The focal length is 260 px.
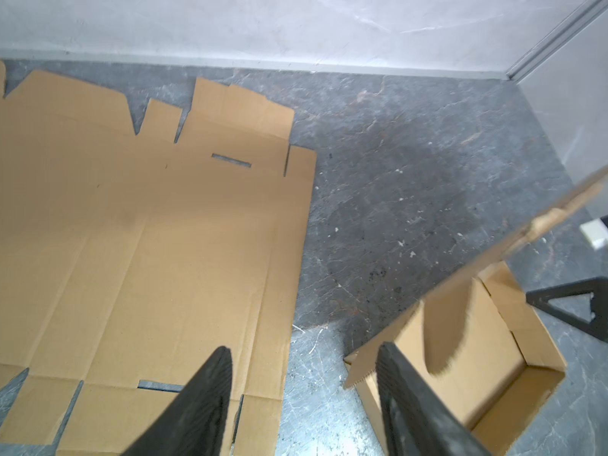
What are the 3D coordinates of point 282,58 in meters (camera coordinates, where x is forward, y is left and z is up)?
(0.468, 0.040, 0.300)

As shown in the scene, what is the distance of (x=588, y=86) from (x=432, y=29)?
412 mm

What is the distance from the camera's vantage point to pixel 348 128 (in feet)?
1.491

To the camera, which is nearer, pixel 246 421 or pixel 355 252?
pixel 246 421

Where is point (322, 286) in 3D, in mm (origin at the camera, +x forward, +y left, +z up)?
(359, -25, -75)

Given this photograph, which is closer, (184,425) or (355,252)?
(184,425)

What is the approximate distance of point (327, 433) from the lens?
0.311 meters

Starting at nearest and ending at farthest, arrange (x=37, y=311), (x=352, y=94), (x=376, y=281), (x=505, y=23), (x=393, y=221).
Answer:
(x=37, y=311), (x=376, y=281), (x=393, y=221), (x=352, y=94), (x=505, y=23)

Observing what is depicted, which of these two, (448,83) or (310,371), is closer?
(310,371)

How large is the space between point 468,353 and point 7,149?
2.182 ft

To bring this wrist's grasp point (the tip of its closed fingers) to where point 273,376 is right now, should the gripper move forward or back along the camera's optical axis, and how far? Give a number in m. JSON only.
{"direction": "forward", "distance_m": 0.214}

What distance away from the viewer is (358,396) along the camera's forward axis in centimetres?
33.2

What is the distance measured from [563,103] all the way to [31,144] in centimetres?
104.3

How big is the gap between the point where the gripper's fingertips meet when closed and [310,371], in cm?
25.8

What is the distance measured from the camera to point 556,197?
0.556m

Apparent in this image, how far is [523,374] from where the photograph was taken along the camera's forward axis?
40.3cm

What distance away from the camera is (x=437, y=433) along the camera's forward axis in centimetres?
5.5

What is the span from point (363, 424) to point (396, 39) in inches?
24.27

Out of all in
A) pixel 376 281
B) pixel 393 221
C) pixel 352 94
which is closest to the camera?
pixel 376 281

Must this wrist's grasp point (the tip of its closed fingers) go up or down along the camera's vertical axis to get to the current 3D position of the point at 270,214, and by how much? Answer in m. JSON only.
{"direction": "up", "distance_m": 0.066}

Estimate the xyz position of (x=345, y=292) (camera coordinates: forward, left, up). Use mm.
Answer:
(366, -58, -84)

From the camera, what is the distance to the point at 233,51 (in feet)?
1.427

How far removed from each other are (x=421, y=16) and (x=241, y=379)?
634 millimetres

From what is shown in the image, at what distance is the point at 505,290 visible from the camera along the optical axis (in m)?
0.413

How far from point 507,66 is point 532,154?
0.257 m

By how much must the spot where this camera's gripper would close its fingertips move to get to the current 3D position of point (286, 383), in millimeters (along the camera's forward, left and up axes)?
(218, 21, -127)

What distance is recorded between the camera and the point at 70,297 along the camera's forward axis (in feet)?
0.924
